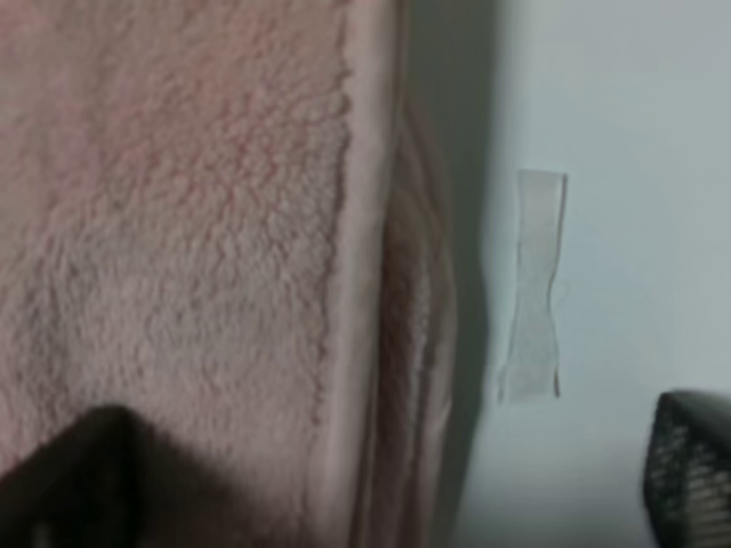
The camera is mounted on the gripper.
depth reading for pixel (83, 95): 4.0 inches
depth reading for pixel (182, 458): 4.1 inches
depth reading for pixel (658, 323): 4.7 inches
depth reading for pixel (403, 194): 4.2 inches
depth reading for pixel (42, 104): 4.0 inches
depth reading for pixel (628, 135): 4.6 inches
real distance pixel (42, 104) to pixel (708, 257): 4.3 inches
